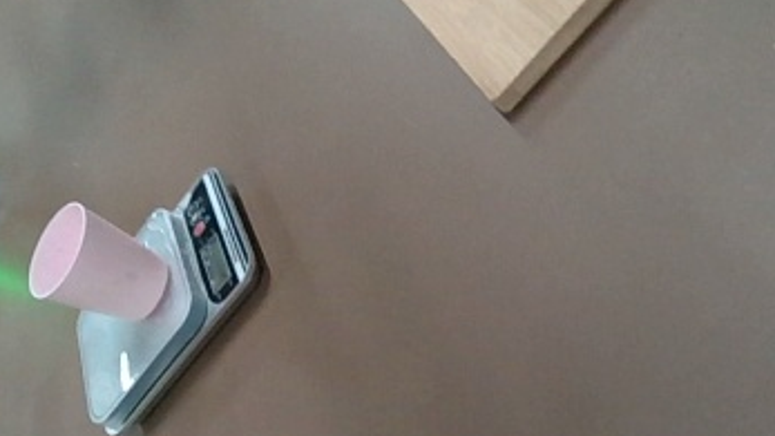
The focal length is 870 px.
The camera depth at the pink cup @ (90,264) is twenty-four inches.
The longest measurement of the pink cup @ (90,264) is around four inches.
